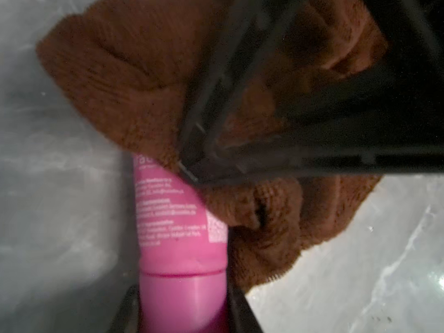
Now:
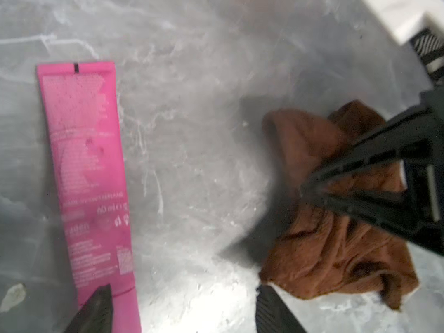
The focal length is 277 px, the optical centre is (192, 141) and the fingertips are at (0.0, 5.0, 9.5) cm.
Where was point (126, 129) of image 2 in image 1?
[51, 5]
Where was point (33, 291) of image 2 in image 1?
out of view
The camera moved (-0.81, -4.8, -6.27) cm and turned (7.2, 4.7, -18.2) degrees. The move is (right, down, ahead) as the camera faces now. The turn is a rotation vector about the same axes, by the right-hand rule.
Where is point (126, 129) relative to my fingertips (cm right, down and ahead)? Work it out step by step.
Same point in image 1: (51, 5)
Lens distortion: small
Without the rotation = (51, 5) rotated by (-7.2, -4.7, 18.2) degrees = (75, 2)
Shift in y = 2 - 129 = -127 px
Pixels from centre = 2 - 141 = -139 px
Depth = (focal length * move down - pixels from centre * move ahead) / shift = (277 * (-4.8) - (-139) * (-6.27)) / (-127) = (-1329.6 - 871.53) / (-127) = -2201.13 / (-127) = 17.3 cm
Right of the camera = (x - centre x) * depth / focal length = (126 - 192) * 17.3 / 277 = -4.1 cm
Down from the camera = (y - centre y) * depth / focal length = (129 - 141) * 17.3 / 277 = -0.7 cm
Offset = (right, down, depth) - fingertips = (-4.1, -0.7, 17.3) - (0.0, 5.0, 9.5) = (-4.1, -5.7, 7.8) cm
Between the fingers? no
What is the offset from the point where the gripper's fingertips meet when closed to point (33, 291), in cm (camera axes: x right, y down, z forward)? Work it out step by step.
Same point in image 1: out of view, so can't triangulate
Depth ~ 14.2 cm
Right of the camera ~ -8.1 cm
Down from the camera ~ 7.2 cm
Offset = (right, down, depth) - fingertips = (-8.1, 7.2, 14.2) - (0.0, 5.0, 9.5) = (-8.1, 2.2, 4.7) cm
Between the fingers? no
